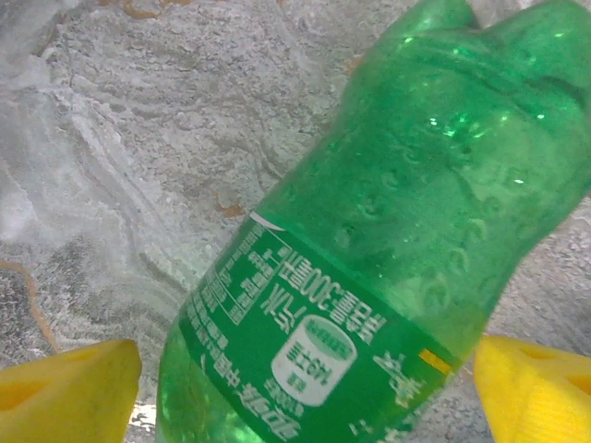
(1) Under 22 cm from the camera, the spot at (193, 22)? Return a boolean.
Solution: true
(2) Tell me the distance between the spot at (386, 86) and the spot at (266, 182).
Solution: 5.4 cm
(3) Estimate the distance between the camera and the spot at (49, 174).
Solution: 11.0 cm
(4) At what distance from the camera does the spot at (266, 182) appear?
Solution: 11.8 cm
(5) For this image, determine the depth of the spot at (381, 247).
Solution: 6.5 cm
(6) Is the separation between the spot at (247, 397) and the camera under 10 cm? Return a boolean.
Solution: true
(7) Is the spot at (567, 280) located more distant from the camera compared to the spot at (386, 86)? Return a boolean.
Solution: true
